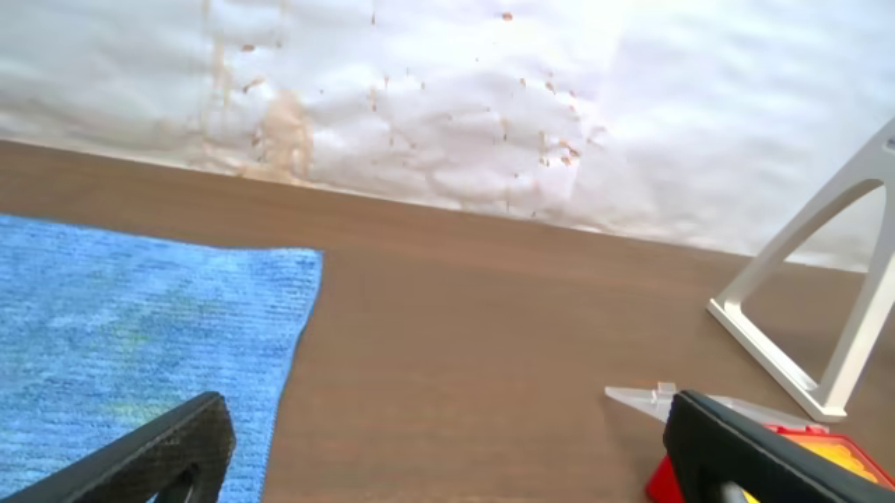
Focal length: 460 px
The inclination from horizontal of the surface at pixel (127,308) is 1 deg.
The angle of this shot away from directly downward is 61 deg.
